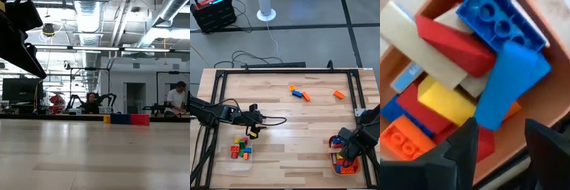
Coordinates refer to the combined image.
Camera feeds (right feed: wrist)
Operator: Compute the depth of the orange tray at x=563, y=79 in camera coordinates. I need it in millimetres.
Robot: Around 148 millimetres.
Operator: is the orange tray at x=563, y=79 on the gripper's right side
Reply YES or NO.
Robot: YES
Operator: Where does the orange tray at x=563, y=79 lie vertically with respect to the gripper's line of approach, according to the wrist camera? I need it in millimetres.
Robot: Roughly 17 millimetres up.
